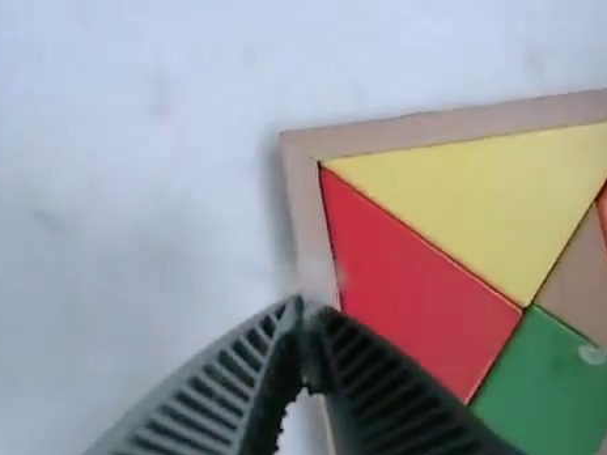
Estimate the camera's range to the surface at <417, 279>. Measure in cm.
around 15.4cm
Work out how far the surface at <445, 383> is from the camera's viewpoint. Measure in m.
around 0.151m
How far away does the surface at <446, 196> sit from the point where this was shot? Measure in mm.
around 157mm
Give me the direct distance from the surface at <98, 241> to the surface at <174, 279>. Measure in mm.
around 23mm
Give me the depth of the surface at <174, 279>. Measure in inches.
around 6.4in
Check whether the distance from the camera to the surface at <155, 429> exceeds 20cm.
no
